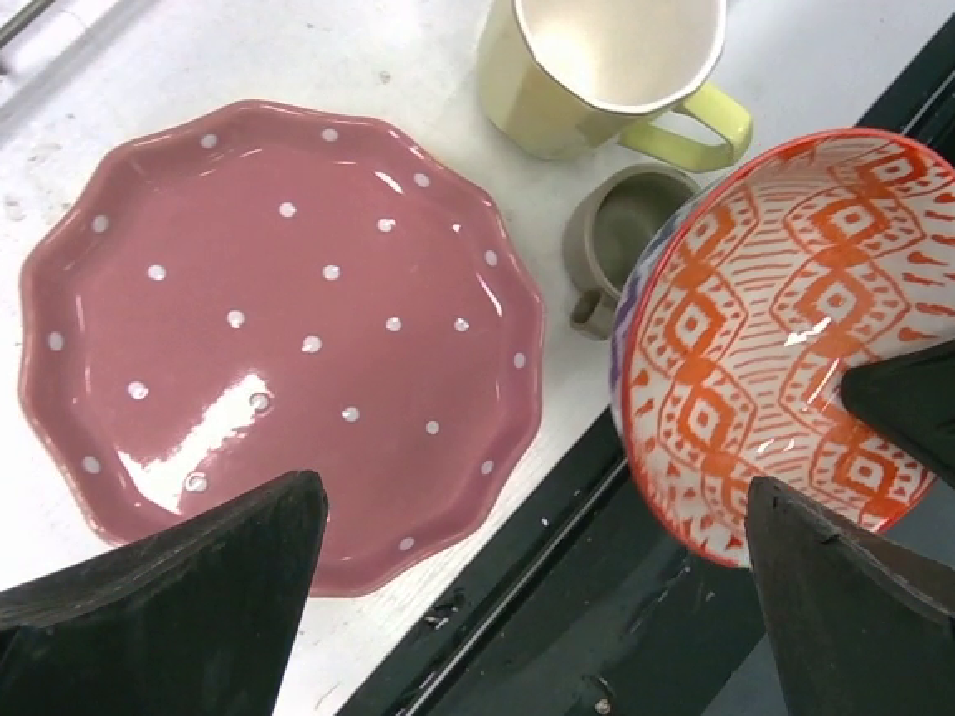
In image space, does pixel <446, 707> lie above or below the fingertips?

below

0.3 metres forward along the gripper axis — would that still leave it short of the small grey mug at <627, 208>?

no

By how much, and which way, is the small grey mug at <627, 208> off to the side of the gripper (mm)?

38 to the right

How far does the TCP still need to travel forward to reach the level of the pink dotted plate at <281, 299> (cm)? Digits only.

13.6

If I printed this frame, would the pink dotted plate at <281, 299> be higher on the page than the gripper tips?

yes

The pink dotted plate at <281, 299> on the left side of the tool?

yes

